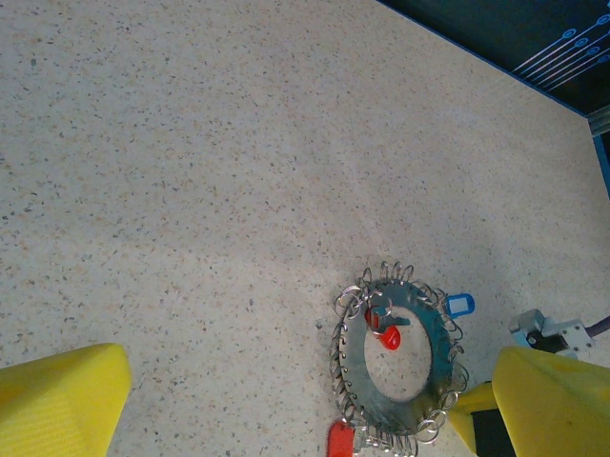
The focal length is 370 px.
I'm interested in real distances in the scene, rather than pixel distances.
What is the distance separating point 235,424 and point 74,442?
0.211 metres

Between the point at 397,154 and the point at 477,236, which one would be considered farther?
the point at 477,236

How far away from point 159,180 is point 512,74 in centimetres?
65.1

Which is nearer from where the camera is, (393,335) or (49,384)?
(49,384)

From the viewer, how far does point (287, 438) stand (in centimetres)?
27.7

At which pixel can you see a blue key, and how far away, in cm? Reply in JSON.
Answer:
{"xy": [459, 305], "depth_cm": 40.3}

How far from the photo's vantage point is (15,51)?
0.843 ft

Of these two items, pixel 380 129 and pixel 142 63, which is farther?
pixel 380 129

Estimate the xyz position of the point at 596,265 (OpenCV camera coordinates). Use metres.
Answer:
(0.470, 0.060, 0.592)

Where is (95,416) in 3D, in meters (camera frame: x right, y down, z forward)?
(-0.046, 0.042, 0.081)

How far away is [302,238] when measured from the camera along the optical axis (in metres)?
0.332

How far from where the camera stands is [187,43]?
32.8 centimetres

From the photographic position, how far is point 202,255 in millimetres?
283

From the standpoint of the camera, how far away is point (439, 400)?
354mm

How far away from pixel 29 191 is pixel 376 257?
11.32 inches

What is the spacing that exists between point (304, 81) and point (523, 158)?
38.9 cm

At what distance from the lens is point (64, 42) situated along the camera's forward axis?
0.275 meters

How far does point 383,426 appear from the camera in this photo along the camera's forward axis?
318 millimetres
